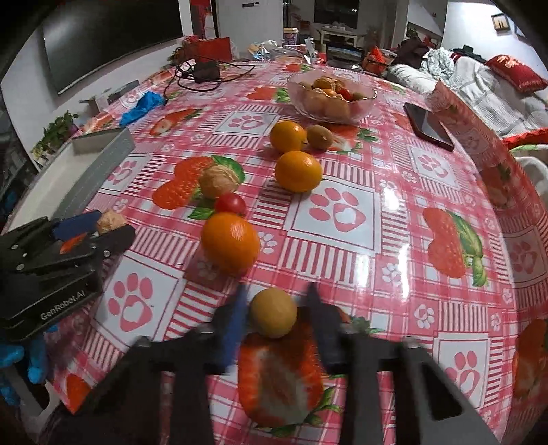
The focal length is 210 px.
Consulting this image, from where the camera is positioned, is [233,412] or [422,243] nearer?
[233,412]

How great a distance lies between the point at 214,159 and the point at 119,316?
171 mm

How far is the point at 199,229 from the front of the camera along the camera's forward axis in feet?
0.503

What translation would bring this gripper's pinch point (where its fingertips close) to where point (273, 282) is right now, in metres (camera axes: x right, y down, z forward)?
(-0.003, -0.006, 0.001)

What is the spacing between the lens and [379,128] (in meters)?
0.248

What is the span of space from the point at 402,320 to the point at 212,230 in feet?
0.437

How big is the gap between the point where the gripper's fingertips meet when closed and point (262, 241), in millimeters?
38

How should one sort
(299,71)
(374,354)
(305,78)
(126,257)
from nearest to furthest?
(374,354)
(126,257)
(305,78)
(299,71)

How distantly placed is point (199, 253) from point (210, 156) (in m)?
0.115

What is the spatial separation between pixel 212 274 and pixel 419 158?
0.270 metres

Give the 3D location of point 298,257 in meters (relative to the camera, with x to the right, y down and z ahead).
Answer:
(0.015, 0.016, 0.140)

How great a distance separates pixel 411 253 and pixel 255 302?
123 millimetres

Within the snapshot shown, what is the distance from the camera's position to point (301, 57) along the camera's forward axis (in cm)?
67.5

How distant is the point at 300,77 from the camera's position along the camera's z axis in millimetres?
251

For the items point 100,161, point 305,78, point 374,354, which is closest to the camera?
point 374,354

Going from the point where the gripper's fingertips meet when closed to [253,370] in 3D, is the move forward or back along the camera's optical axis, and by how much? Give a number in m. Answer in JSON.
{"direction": "back", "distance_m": 0.029}

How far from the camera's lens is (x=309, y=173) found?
15.3cm

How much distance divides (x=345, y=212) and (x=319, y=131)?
92mm

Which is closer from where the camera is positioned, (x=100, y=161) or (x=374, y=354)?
(x=374, y=354)

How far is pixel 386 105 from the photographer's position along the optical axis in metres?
0.310

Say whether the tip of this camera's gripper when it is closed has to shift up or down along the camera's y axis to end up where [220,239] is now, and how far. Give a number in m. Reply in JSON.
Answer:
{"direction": "up", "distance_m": 0.034}

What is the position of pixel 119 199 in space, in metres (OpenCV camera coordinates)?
(-0.165, -0.036, 0.176)

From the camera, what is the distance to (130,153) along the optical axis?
0.227 meters

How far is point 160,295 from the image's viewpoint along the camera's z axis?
0.406ft

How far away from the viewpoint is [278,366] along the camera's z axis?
0.102 m

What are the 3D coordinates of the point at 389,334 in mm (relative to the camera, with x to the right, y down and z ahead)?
(71, 64, 109)

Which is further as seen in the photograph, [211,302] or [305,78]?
[305,78]
